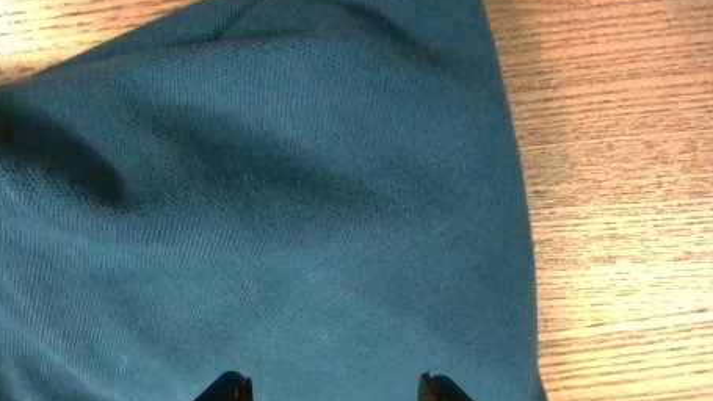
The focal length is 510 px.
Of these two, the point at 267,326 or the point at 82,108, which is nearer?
the point at 82,108

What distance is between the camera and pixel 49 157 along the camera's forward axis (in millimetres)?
151

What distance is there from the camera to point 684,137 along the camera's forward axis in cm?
17.4

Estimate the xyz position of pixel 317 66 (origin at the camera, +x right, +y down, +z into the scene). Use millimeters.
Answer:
(-11, -38, 144)

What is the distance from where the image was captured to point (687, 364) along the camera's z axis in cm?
21.1

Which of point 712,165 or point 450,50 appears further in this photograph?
point 712,165

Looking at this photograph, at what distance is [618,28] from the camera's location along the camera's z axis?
15.9cm

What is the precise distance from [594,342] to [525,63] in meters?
0.12

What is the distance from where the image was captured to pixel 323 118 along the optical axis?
15.0 cm

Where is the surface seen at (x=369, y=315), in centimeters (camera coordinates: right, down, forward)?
(0.4, 4.0, 17.6)

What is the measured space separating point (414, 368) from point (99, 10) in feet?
0.52

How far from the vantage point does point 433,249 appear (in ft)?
0.55

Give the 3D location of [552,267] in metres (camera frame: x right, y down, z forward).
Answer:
(0.072, 0.025, 0.190)

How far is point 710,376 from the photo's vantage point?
214 mm

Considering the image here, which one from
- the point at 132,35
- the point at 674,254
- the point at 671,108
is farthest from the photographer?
the point at 674,254

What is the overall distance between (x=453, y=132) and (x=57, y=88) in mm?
121

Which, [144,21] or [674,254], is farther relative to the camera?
[674,254]

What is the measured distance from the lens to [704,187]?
0.18m

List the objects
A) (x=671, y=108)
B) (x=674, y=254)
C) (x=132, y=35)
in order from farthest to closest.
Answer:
(x=674, y=254) → (x=671, y=108) → (x=132, y=35)

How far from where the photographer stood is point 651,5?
0.16 m

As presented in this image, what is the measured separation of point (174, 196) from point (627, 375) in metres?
0.19

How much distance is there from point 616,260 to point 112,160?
179 millimetres

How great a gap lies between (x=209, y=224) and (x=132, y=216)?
0.078 feet
